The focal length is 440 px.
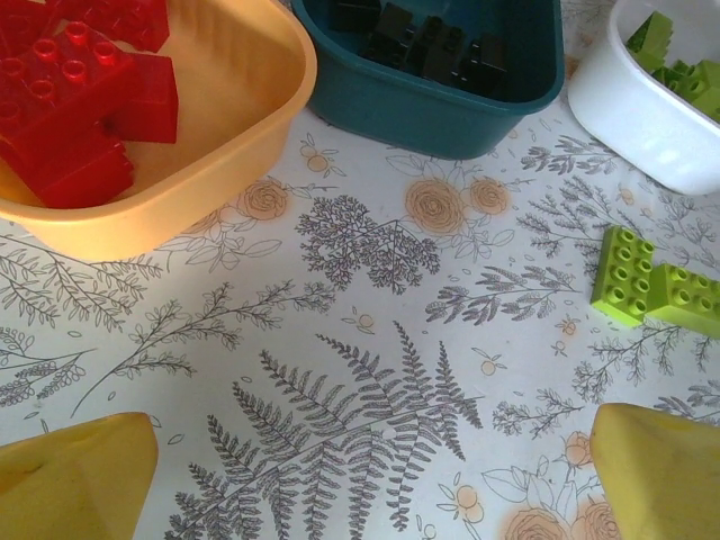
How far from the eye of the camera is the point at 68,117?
0.611 feet

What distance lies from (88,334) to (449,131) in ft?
0.715

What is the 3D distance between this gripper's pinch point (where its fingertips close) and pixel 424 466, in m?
0.138

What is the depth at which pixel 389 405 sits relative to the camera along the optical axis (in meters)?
0.222

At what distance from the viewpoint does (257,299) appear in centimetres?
22.6

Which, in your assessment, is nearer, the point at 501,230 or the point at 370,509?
the point at 370,509

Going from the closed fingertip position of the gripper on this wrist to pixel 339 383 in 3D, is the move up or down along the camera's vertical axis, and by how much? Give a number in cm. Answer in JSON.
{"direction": "down", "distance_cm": 2.2}

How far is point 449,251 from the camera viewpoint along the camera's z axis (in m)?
0.267

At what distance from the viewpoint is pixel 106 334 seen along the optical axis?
0.661ft

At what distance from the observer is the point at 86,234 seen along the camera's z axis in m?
0.169

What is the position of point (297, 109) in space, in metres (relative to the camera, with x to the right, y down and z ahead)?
(-0.031, -0.074, 0.201)

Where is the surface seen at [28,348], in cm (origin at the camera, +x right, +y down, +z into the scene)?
(-14.8, 3.4, 19.2)

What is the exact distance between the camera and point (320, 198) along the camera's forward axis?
25.9 centimetres

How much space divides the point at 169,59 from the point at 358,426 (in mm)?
211

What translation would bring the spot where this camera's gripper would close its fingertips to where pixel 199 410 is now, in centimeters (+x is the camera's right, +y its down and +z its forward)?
(-7.7, 2.9, 10.6)

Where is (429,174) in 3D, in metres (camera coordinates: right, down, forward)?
(0.043, -0.063, 0.287)

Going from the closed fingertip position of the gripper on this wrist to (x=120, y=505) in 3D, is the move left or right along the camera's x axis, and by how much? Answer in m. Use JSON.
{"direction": "left", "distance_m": 0.049}

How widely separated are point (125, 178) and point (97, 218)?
0.248 ft

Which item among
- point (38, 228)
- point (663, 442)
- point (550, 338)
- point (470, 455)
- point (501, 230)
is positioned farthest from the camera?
point (501, 230)

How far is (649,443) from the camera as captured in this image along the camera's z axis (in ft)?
0.246

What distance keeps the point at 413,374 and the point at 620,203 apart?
0.215 metres

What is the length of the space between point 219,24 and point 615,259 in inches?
11.26

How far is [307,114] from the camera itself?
282 millimetres

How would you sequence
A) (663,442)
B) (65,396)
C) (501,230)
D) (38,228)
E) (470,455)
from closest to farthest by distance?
(663,442)
(38,228)
(65,396)
(470,455)
(501,230)

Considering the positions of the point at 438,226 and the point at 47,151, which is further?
the point at 438,226

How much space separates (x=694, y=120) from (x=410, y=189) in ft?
0.623

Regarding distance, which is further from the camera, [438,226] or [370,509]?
[438,226]
